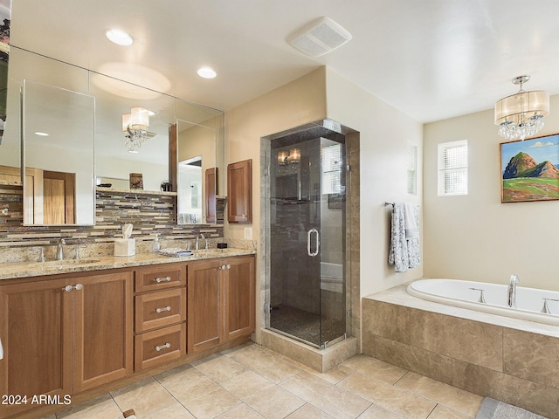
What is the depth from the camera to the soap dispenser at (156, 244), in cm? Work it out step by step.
Opposite edges: (156, 234), (156, 252)
Real size parallel to the image plane ≈ 18.0 cm
Size in pixels = 252 - 234 = 18 px
Focal length ≈ 300 px
Distance from the camera = focal length × real size / size in pixels = 300 × 18.0 / 18 = 300.0 cm
